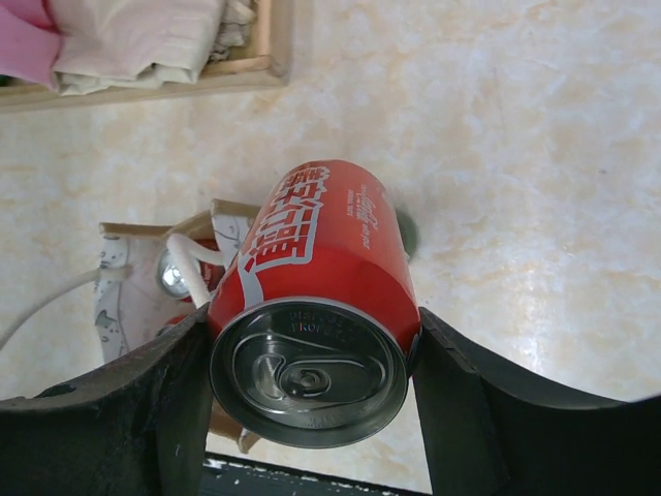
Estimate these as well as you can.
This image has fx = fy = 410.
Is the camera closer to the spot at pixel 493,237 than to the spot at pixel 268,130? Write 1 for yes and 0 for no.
1

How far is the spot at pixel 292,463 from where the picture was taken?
0.494 m

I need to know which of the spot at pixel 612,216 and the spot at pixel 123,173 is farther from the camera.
The spot at pixel 123,173

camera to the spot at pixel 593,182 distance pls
0.403 m

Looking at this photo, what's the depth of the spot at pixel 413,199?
0.450 m

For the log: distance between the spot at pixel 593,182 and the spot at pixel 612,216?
0.039 m

